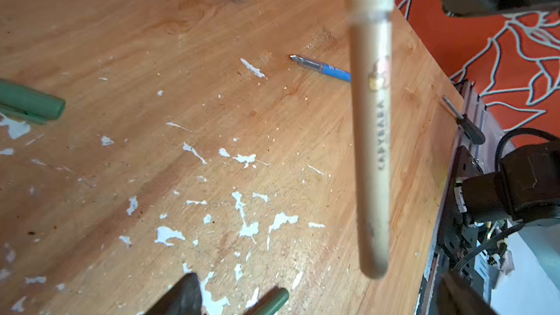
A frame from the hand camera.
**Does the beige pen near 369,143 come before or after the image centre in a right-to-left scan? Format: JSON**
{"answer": "before"}

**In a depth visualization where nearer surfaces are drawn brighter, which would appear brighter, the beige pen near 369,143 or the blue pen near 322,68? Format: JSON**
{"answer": "the beige pen"}

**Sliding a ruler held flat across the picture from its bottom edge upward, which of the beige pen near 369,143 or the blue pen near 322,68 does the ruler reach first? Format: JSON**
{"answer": "the beige pen"}

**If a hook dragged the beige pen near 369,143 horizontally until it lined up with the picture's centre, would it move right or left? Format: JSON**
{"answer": "left"}

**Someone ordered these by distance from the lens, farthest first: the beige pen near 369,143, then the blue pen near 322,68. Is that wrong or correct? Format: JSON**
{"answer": "wrong"}

